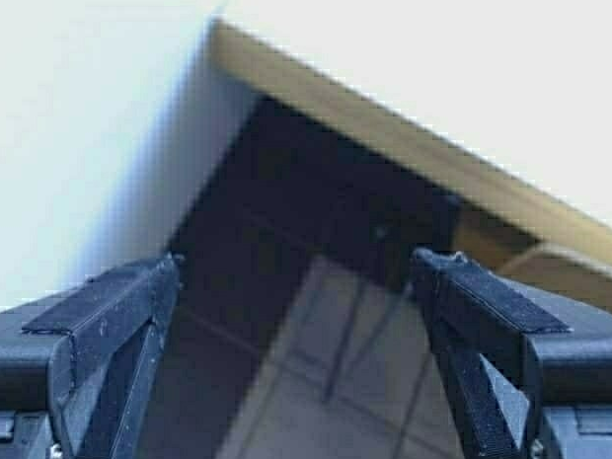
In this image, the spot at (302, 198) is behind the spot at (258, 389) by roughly 0.7 feet.
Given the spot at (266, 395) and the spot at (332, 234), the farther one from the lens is the spot at (332, 234).
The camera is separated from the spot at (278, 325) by 4.4 feet.
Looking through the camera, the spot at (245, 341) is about 4.3 feet away.
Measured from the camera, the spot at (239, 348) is 4.3 feet away.
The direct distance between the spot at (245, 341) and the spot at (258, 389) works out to 0.3 feet.
